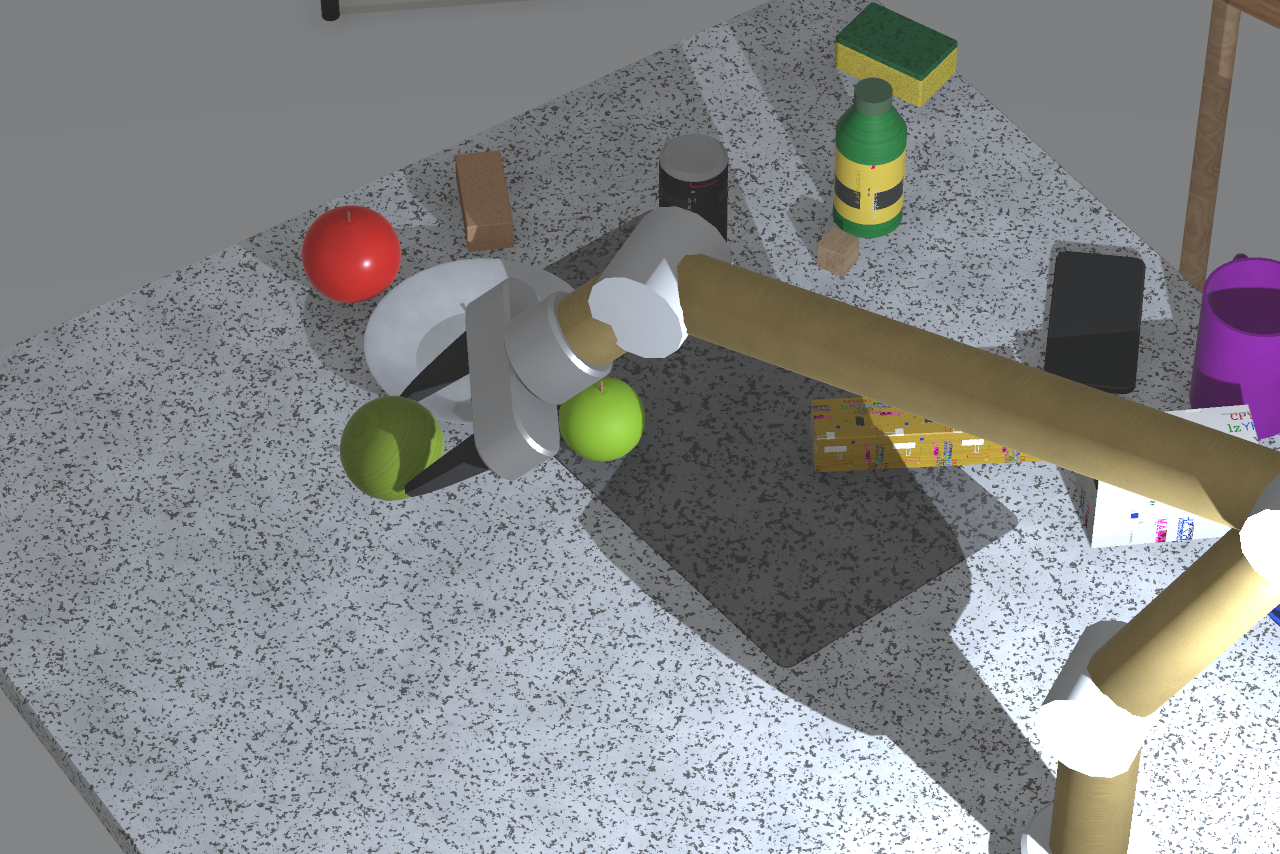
**Along the viewing direction, how far away is the sponge at <896, 53>?
A) 4.1 ft
B) 11.2 ft
C) 6.8 ft
D) 2.5 ft**
B

**Depth-wise, the block at <838, 252> or the spot at <1208, 267>: which comes first?
A) the block at <838, 252>
B) the spot at <1208, 267>**
A

**need distance the sponge at <896, 53> to the block at <838, 252>
A) 0.2 ft
B) 0.8 ft
C) 0.3 ft**
B

**What's the z-distance of the bottle at <869, 163> from the camera?
A) 10.7 ft
B) 31.0 ft
C) 18.2 ft**
A

